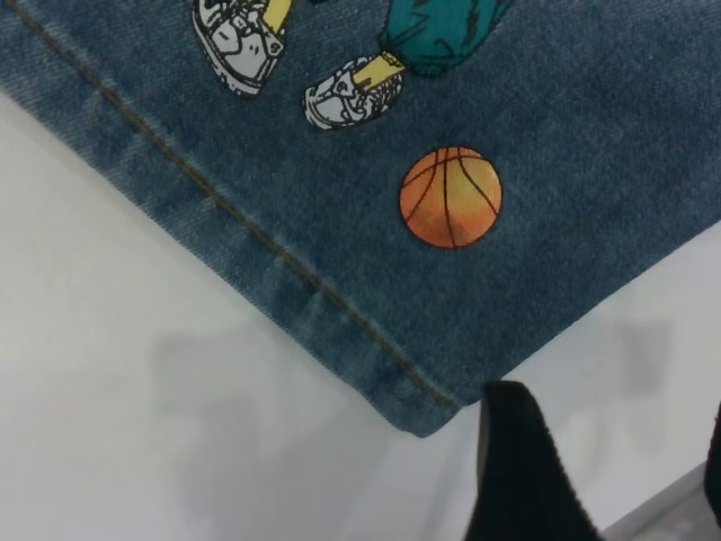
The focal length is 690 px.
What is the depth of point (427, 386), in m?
0.21
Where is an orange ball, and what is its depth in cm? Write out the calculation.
Pixel: (452, 197)
Edges: (415, 234), (488, 161)
Span in the image = √((488 − 415)² + (234 − 161)²) = 103 px
Actual span ≈ 2.8 cm
Depth = focal length × actual span ÷ span in the image = 690 × 2.8 ÷ 103 = 18.8 cm
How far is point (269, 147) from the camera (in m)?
0.18
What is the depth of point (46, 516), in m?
0.20
